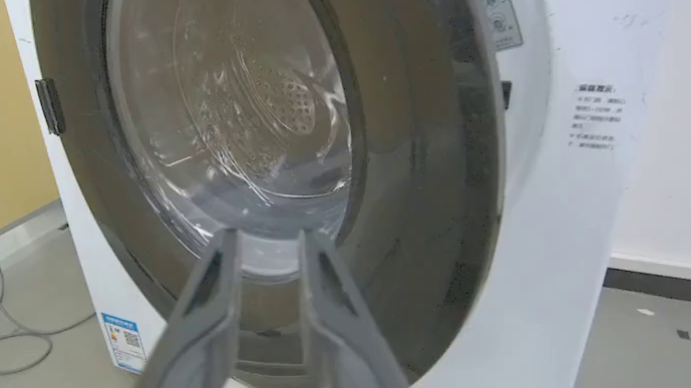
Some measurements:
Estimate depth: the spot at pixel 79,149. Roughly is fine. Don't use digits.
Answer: five hundred twenty-one millimetres
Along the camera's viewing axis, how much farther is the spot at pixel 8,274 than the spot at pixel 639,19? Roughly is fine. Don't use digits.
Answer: seven hundred three millimetres
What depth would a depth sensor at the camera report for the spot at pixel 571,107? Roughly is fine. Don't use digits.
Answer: three hundred eighty-four millimetres
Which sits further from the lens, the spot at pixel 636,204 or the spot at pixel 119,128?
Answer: the spot at pixel 636,204
